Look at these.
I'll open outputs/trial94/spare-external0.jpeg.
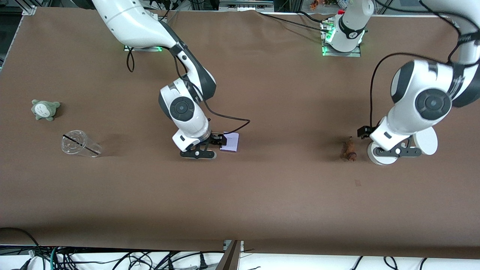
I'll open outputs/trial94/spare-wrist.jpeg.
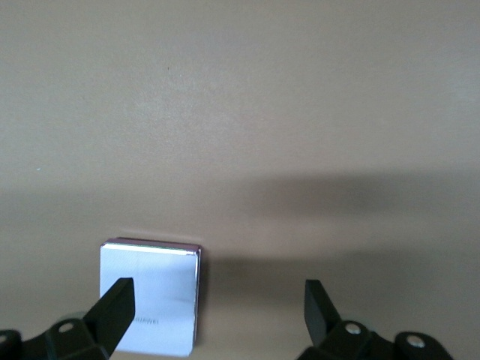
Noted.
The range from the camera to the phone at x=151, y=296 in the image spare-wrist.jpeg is 21.3 cm.
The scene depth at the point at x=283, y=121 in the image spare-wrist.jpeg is 20.9 cm.
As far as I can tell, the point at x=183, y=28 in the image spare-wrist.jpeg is 20.9 cm from the camera.
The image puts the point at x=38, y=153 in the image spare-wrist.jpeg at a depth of 22.8 cm.
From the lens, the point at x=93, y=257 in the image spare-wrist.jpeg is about 23.2 cm away.
